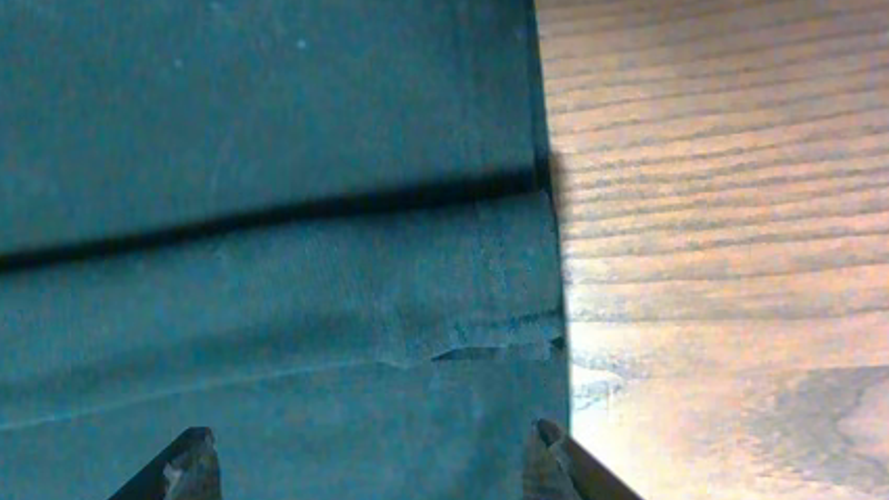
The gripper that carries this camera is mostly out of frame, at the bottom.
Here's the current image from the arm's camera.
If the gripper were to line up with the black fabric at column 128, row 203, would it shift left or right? left
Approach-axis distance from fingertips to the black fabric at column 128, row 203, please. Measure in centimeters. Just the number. 12.7
